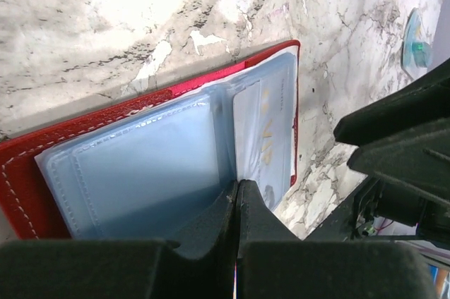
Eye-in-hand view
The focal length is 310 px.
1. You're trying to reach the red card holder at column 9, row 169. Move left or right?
left
